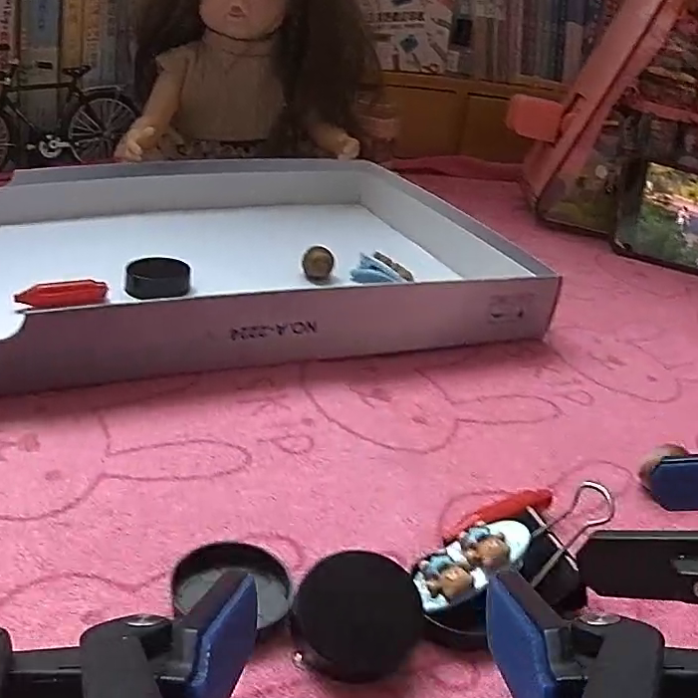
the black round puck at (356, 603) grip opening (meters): 0.03
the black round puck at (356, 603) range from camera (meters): 0.18
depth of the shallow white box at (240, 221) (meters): 0.47
